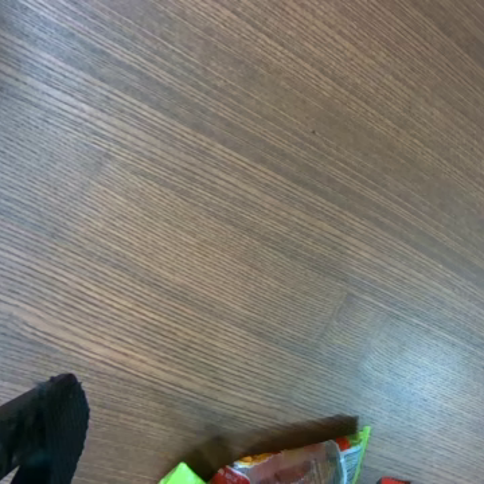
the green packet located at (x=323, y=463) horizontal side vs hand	right
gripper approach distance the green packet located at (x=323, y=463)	4.4 inches
